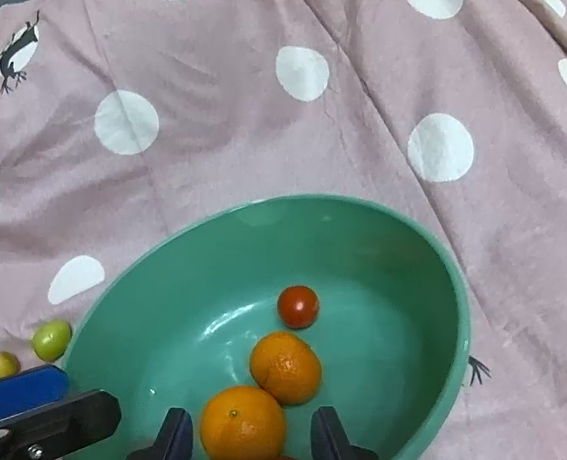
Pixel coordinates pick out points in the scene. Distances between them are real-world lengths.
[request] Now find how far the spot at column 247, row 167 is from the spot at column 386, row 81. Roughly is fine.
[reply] distance from the spot at column 386, row 81 to the spot at column 247, row 167 is roughly 17cm
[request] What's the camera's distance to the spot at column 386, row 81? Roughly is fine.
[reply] From the viewpoint of this photo, the spot at column 386, row 81 is 37cm away.
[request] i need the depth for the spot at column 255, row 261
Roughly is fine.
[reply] The spot at column 255, row 261 appears at a camera distance of 27cm.
